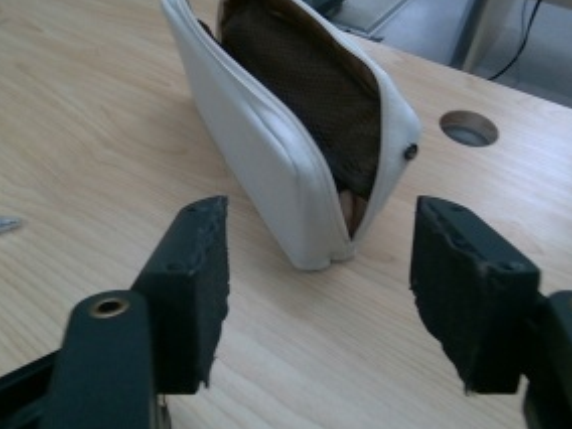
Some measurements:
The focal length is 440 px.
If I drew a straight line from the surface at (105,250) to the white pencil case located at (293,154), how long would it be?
About 5.8 inches apart.
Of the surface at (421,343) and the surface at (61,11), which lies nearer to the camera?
It looks like the surface at (421,343) is nearer.
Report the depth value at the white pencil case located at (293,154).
Around 8.2 inches.
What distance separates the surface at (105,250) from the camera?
About 10.9 inches from the camera.
